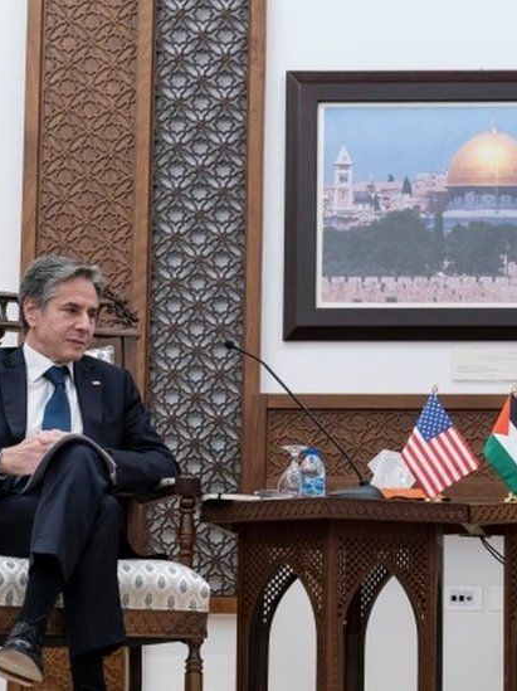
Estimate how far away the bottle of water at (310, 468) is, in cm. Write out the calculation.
Opposite edges: (312, 446), (311, 497)
Real span ≈ 13.0 cm
Apparent span = √((312 - 311)² + (497 - 446)²) = 51 px
Focal length ≈ 1800 px
Depth = focal length × real span / apparent span = 1800 × 13.0 / 51 = 458.8 cm
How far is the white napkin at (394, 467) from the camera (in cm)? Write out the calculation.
Opposite edges: (370, 481), (415, 481)
Real span ≈ 12.2 cm
Apparent span = 415 - 370 = 45 px
Depth = focal length × real span / apparent span = 1800 × 12.2 / 45 = 488.0 cm
